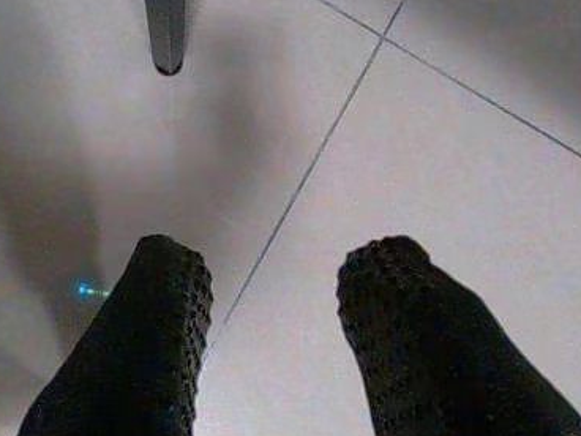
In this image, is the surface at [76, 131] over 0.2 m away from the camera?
Yes
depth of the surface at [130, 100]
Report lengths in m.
Around 0.611 m
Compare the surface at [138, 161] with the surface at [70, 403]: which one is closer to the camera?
The surface at [70, 403]
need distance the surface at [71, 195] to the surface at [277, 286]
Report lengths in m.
Around 0.218 m
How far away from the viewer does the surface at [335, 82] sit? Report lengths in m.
Around 0.649 m
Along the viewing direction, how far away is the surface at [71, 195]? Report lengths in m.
Around 0.596 m
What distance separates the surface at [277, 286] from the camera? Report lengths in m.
Around 0.632 m
